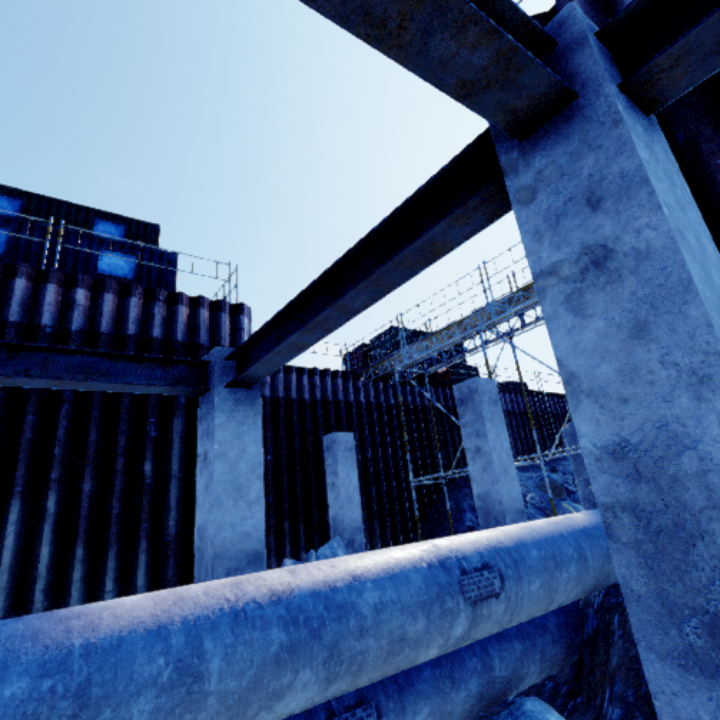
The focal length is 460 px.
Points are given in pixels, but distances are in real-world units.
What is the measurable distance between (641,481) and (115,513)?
30.4 feet

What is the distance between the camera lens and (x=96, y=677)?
1.92 meters

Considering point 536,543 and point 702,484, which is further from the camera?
point 536,543

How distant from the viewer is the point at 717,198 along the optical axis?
364 cm

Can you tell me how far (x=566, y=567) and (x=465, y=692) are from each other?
3.93ft

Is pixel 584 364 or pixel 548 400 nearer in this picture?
pixel 584 364

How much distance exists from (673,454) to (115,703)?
2.32 m

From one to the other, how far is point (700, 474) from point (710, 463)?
0.05 m

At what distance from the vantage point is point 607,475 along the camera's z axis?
5.99 feet

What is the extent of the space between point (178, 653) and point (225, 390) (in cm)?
389

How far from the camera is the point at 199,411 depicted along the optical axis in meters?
6.07

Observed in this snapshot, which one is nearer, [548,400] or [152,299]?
[152,299]

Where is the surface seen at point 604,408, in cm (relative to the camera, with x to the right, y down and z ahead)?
(100, 19, 185)

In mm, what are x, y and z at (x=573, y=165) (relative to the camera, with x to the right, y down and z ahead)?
(996, -911, 2045)

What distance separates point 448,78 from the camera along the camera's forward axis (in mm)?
1887

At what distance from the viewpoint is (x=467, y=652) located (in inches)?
147

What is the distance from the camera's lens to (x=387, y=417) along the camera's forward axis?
18.8 metres

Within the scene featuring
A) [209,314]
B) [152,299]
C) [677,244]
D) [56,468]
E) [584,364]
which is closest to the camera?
[677,244]

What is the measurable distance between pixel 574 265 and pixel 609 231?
0.64 feet

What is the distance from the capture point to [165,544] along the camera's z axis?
30.0ft

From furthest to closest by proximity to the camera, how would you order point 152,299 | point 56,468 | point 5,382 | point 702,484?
point 152,299, point 56,468, point 5,382, point 702,484

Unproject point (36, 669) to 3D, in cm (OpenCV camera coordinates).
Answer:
(-121, 115, 185)

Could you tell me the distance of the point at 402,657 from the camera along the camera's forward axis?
2770 mm
